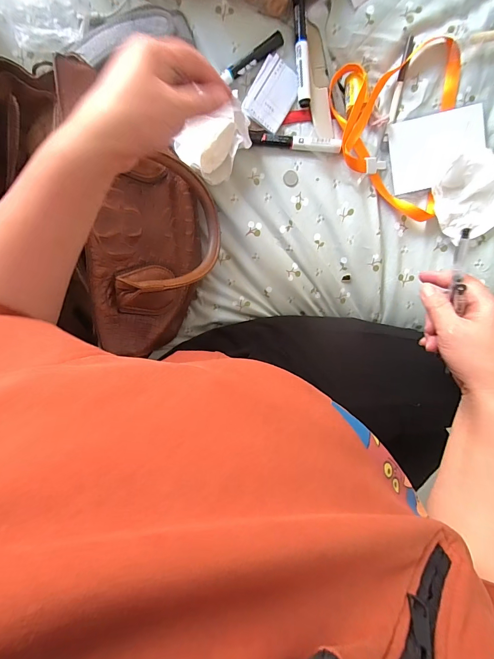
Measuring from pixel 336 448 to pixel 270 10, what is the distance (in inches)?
20.50

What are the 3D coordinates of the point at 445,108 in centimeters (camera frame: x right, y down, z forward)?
(25.9, -29.0, 43.9)

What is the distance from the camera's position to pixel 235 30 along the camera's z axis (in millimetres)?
424

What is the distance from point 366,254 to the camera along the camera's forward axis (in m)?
0.473

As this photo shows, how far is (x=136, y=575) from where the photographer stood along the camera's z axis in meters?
0.097

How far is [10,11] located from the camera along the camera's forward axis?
15.57 inches

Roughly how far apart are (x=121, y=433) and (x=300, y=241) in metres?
0.390

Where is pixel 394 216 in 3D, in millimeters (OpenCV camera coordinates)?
(203, -156, 461)

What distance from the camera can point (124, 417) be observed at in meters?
0.155

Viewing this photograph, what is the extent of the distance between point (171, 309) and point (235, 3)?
1.277ft

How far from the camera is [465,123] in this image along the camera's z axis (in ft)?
1.433

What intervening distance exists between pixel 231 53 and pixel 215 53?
2.1cm

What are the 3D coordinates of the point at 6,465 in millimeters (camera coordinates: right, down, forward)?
(-85, 48, 118)

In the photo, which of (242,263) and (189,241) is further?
(242,263)

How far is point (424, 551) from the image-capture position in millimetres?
195

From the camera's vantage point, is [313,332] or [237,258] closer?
[313,332]

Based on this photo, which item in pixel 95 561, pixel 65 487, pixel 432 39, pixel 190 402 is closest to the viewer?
pixel 95 561

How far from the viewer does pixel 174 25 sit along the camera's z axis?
16.16 inches

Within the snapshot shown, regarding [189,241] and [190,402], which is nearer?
[190,402]

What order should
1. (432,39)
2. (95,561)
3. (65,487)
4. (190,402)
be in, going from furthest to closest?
(432,39)
(190,402)
(65,487)
(95,561)

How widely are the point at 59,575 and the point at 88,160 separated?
25.4 cm

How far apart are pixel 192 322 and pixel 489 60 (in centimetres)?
52.3

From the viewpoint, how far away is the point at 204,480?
147 mm
